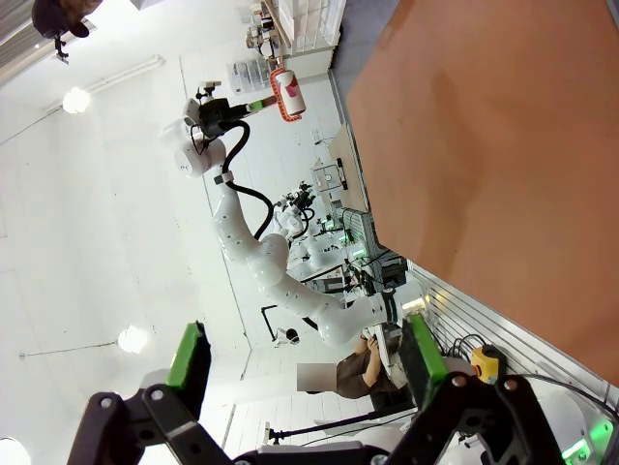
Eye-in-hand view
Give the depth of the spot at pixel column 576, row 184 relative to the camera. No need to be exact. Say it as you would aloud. twenty-eight centimetres
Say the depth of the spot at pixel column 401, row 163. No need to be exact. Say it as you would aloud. eighty-eight centimetres
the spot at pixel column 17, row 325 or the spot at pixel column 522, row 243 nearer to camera the spot at pixel column 522, row 243
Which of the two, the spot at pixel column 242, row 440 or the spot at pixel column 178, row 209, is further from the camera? the spot at pixel column 178, row 209
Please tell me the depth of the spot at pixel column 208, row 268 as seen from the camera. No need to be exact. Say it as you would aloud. three hundred seventy centimetres
